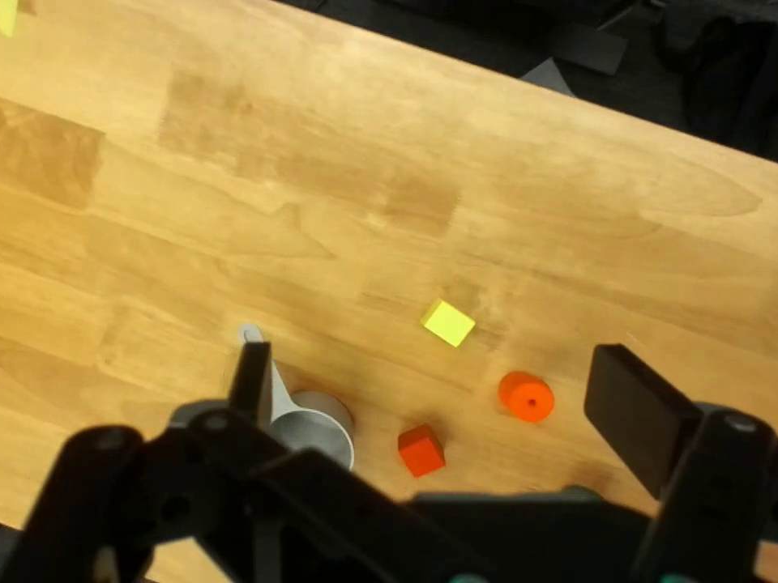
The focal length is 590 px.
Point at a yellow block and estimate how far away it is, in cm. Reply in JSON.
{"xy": [446, 321], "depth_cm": 50.5}
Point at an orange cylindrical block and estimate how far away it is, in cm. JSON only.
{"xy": [526, 395], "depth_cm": 49.8}
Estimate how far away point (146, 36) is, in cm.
51.5
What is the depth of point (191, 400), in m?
0.591
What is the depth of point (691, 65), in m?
1.119
